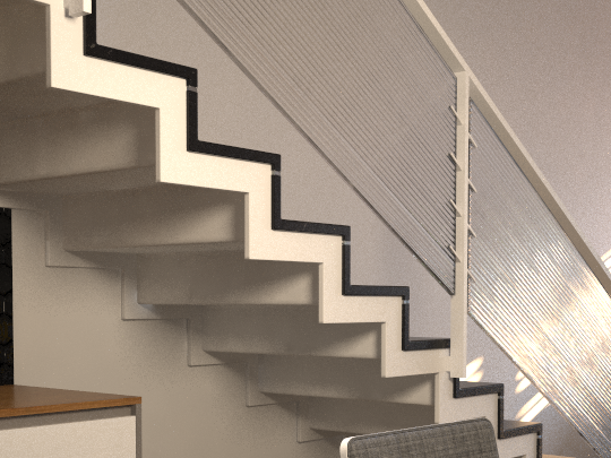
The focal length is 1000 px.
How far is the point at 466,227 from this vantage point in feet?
10.7

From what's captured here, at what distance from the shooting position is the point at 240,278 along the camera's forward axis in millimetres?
3103

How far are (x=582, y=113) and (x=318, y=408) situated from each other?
2.96m

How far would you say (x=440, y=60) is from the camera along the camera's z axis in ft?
10.5

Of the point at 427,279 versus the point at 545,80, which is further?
the point at 545,80

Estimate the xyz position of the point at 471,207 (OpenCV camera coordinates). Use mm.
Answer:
(547, -70, 3311)

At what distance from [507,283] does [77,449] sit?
165cm

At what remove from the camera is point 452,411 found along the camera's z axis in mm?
3280

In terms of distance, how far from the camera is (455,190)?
10.6 feet

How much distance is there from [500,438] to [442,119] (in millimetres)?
1155

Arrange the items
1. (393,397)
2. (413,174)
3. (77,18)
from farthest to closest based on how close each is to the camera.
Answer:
1. (393,397)
2. (413,174)
3. (77,18)

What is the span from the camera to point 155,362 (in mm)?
3497

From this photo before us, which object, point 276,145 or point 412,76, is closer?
point 412,76

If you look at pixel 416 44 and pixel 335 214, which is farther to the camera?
pixel 335 214

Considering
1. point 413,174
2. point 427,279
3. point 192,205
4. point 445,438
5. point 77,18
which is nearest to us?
point 445,438

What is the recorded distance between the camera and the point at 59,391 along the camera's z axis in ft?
9.23

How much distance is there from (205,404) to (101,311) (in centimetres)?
58

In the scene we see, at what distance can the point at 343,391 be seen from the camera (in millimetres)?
3561

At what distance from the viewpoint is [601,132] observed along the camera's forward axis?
6.26 meters

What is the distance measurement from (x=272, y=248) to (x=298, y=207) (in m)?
1.44

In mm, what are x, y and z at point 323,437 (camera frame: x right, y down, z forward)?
(71, 864, 4108)

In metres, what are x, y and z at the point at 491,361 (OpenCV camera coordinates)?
(0.98, 0.69, 5.19)

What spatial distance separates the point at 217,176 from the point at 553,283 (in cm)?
170
